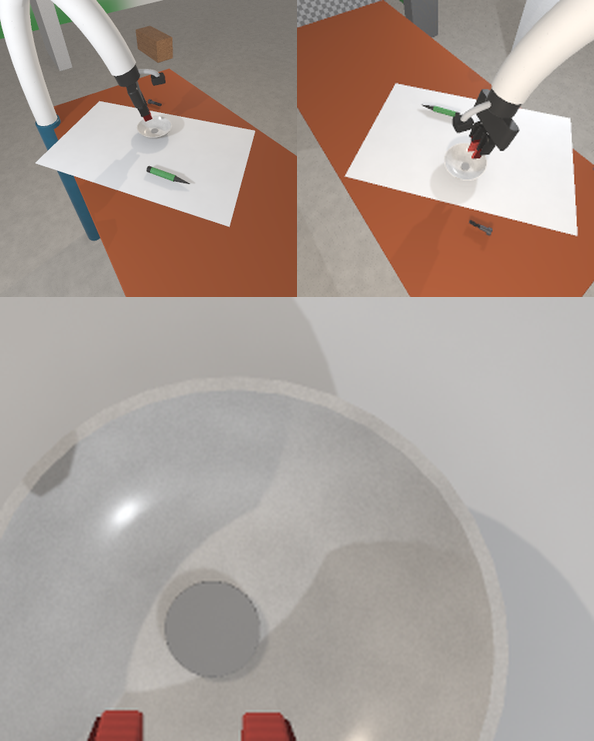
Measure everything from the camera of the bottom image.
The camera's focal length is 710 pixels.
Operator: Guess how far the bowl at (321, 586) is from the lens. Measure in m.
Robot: Its depth is about 0.182 m.
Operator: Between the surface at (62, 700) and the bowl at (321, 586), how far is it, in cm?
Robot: approx 7.0 cm
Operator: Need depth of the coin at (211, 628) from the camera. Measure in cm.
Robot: It's about 17.8 cm away.
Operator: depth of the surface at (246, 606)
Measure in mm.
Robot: I'd say 179 mm.
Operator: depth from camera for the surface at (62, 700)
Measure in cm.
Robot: Roughly 16.8 cm.
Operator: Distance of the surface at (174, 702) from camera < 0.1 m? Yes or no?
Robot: no
